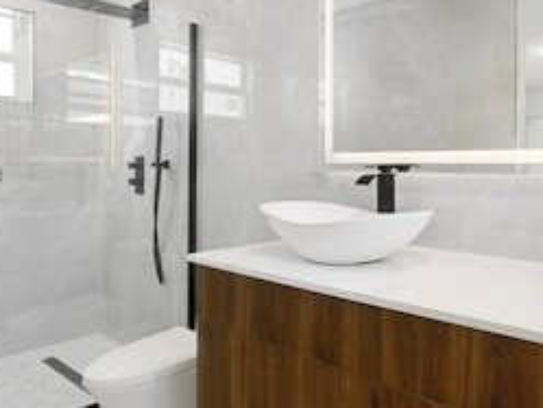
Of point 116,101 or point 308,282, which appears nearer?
point 308,282

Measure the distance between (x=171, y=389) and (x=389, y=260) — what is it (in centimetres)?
101

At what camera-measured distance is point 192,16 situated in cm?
279

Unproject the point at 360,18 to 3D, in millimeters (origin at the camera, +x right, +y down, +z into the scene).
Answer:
(361, -712, 1815)

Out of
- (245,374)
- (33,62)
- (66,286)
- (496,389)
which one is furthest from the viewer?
(66,286)

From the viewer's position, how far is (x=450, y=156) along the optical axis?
1.51m

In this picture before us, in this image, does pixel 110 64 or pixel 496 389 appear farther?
pixel 110 64

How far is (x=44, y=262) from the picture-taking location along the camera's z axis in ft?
9.96

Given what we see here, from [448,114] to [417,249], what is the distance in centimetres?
47

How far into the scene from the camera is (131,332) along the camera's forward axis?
2951 millimetres

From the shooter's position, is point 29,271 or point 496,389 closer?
point 496,389

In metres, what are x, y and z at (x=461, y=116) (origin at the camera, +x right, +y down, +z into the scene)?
(0.63, -0.29, 1.48)

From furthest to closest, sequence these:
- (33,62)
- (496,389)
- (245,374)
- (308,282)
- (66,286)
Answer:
(66,286)
(33,62)
(245,374)
(308,282)
(496,389)

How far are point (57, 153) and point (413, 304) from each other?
2.20 m

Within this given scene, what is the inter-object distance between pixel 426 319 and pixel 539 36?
35.3 inches

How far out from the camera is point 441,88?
153 centimetres

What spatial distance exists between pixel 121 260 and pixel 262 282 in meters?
1.84

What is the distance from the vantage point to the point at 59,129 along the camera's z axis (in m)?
2.72

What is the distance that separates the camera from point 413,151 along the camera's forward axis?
1.64m

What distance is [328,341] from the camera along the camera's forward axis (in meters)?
1.23

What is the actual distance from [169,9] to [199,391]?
2.16 meters

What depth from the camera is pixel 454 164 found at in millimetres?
1517

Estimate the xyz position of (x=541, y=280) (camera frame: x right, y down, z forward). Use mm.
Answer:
(689, 198, 1108)
